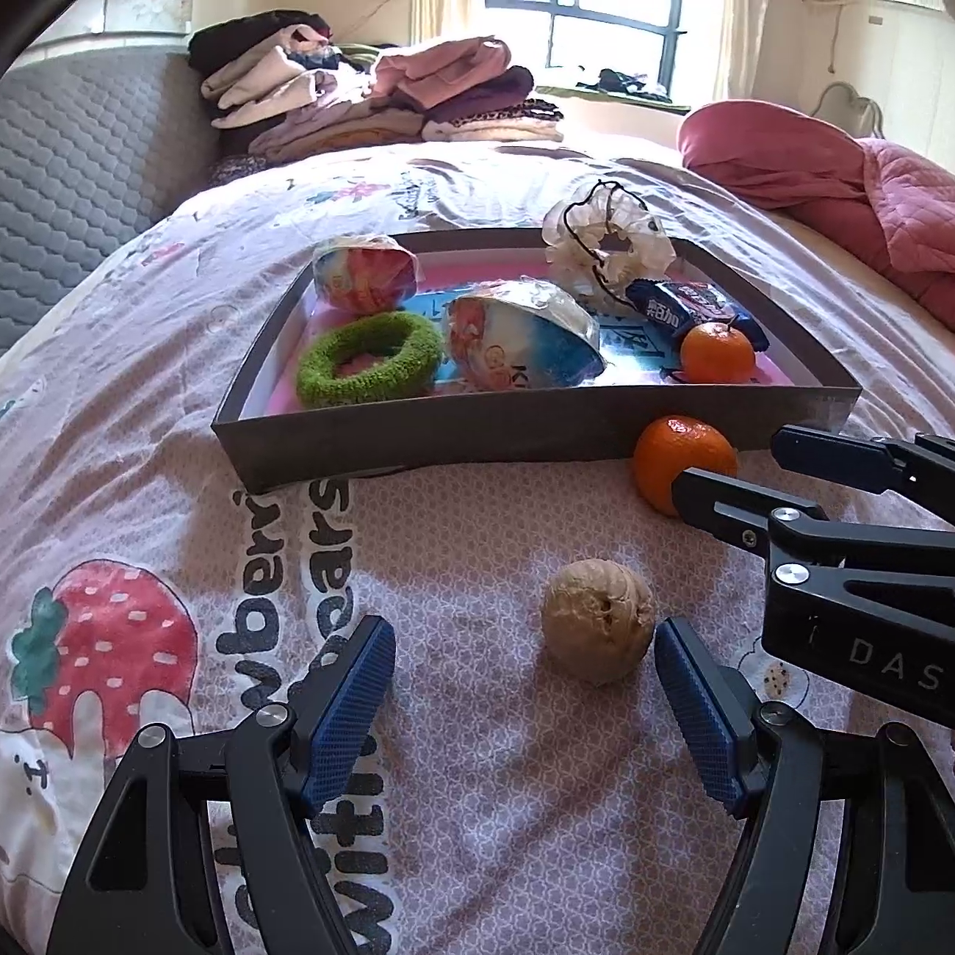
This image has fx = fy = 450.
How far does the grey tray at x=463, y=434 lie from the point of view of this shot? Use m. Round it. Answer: approx. 0.16 m
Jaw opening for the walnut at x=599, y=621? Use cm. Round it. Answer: approx. 3 cm
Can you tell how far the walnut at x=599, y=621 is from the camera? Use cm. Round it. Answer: approx. 11 cm
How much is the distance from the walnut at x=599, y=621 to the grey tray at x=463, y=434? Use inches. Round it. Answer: approx. 3 in
